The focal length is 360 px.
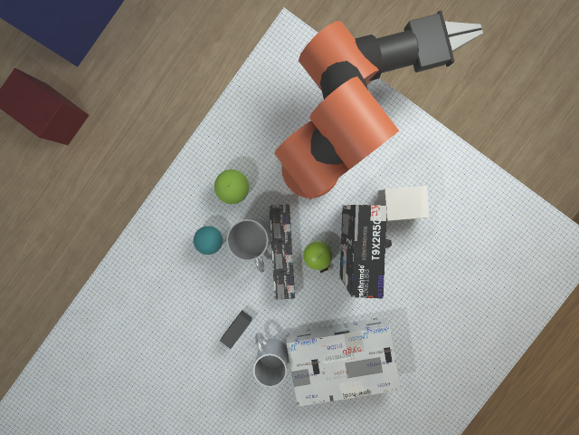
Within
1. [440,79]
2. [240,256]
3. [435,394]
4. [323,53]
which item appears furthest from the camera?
[440,79]

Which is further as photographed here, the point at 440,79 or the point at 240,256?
the point at 440,79

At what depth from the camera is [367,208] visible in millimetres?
669

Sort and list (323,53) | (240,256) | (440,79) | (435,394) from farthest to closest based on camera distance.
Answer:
(440,79) > (435,394) > (240,256) > (323,53)

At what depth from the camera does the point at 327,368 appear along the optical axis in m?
0.807

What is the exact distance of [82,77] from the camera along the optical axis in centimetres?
179.9

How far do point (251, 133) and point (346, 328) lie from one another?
505 millimetres

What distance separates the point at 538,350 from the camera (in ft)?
2.737

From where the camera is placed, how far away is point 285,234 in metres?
0.829

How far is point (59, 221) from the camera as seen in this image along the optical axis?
1822mm

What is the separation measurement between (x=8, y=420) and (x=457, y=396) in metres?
1.097

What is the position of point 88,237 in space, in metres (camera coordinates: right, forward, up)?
(-1.005, 1.821, -0.102)

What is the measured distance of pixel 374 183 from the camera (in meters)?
0.862

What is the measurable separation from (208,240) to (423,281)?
0.512 meters

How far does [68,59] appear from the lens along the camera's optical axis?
171.4cm

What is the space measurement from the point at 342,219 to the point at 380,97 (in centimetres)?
30.0

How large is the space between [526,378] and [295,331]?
0.525m

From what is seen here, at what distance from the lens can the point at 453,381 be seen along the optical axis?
0.871 m

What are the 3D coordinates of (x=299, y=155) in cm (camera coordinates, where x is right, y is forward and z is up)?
(1.8, 64.2, 10.9)

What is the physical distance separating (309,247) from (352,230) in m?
0.152

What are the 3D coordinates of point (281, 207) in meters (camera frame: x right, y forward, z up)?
(-0.017, 0.828, 0.022)

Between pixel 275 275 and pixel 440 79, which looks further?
pixel 440 79

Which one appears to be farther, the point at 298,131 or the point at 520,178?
the point at 520,178
